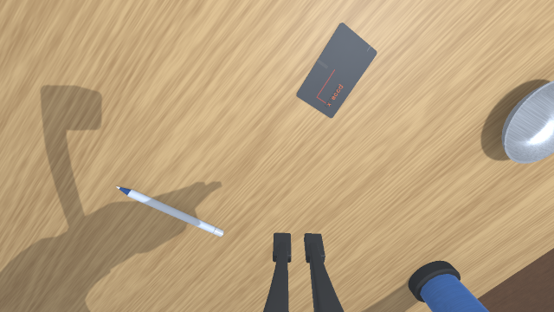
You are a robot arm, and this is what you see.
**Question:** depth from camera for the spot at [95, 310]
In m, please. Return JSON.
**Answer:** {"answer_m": 0.337}

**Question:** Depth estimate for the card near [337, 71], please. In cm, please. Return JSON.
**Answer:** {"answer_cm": 24.3}

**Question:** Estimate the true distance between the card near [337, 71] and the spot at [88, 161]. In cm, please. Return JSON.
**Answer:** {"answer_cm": 29.5}

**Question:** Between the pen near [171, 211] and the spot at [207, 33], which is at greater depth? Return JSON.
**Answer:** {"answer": "pen near [171, 211]"}

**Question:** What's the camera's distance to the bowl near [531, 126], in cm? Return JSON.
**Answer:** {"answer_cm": 30.6}

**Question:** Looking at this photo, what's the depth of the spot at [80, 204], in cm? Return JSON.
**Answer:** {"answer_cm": 26.6}

